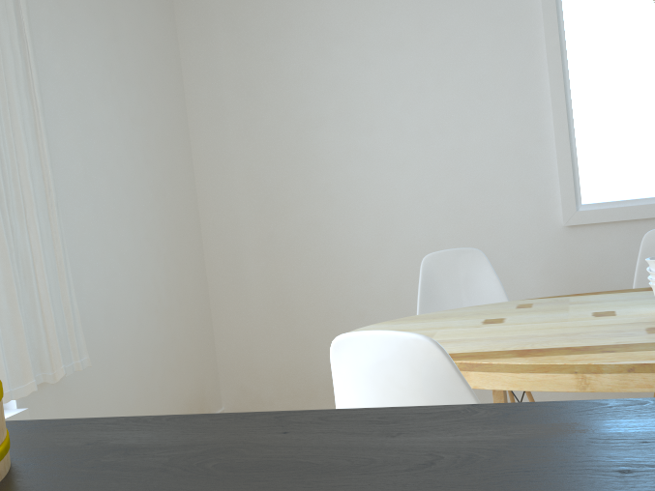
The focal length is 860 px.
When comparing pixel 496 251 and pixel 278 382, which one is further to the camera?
pixel 278 382

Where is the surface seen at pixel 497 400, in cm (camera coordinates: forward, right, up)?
(255, 50, -46)

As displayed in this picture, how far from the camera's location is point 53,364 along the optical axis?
3081 millimetres

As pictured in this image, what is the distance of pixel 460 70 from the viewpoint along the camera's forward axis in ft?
13.7

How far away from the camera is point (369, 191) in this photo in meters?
4.35

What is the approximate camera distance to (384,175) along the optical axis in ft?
14.2

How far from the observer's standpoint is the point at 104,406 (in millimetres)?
3567

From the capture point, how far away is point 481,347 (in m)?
2.27

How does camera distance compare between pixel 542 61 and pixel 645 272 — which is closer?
pixel 645 272

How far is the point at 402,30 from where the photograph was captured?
423cm

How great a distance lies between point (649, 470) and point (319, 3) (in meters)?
3.97

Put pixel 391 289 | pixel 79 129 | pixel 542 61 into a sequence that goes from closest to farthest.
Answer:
pixel 79 129
pixel 542 61
pixel 391 289

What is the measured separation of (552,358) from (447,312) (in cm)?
90

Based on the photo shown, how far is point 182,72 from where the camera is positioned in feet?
15.0

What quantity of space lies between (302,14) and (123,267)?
159cm

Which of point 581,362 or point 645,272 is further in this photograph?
point 645,272

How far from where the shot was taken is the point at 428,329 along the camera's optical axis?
2653 millimetres

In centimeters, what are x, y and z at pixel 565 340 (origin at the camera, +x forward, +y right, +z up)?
(224, 62, -25)

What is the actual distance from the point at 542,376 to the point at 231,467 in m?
1.40

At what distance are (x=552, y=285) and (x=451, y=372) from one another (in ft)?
8.75

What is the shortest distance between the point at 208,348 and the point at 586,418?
393cm

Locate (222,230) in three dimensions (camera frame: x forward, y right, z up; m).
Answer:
(4.59, -0.57, 0.08)

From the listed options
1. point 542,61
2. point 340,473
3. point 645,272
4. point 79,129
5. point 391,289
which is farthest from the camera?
point 391,289
